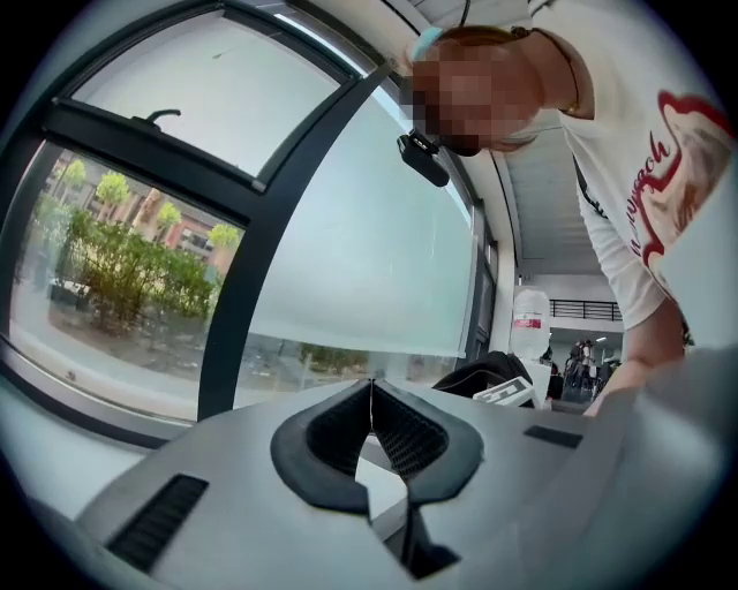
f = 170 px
At what distance from the camera does the spot at <487, 221> appear?
1) 2.0 feet
2) 3.7 feet
3) 1.1 feet
4) 6.7 feet
-> 4
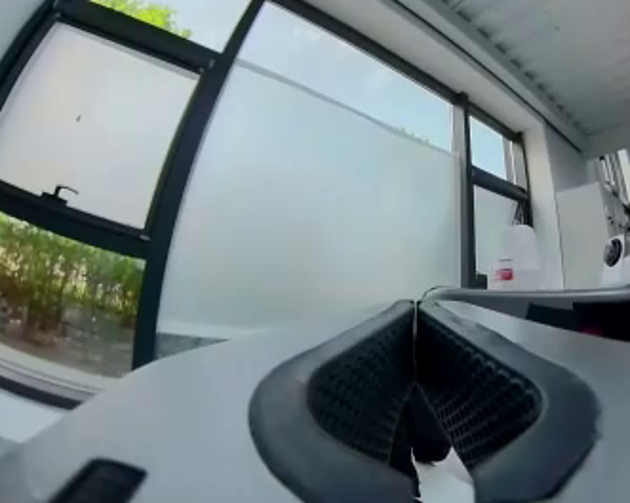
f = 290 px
At what distance from the camera does the spot at <183, 27> appear?
1) 3.8 feet
2) 5.4 feet
3) 2.7 feet
-> 1
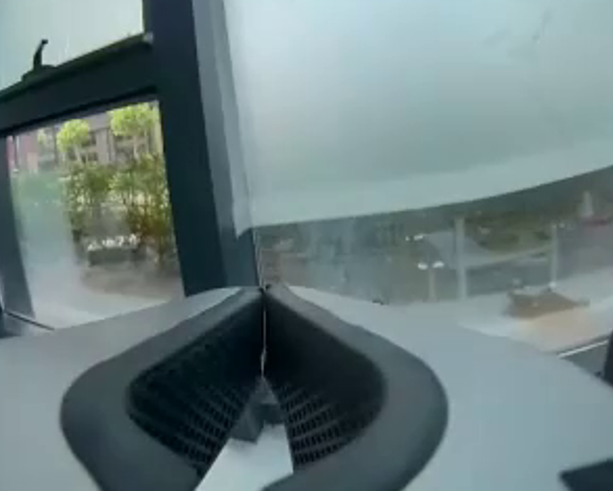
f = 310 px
At what distance from the camera does the spot at <210, 11> appear?
1) 3.9 feet
2) 1.3 feet
3) 2.7 feet
4) 1.9 feet
-> 2
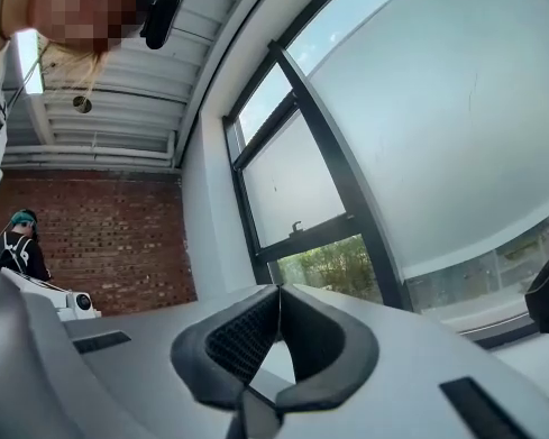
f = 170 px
At what distance from the camera does the spot at <222, 192> appear?
1) 1.3 feet
2) 2.9 feet
3) 4.5 feet
4) 1.9 feet
-> 3
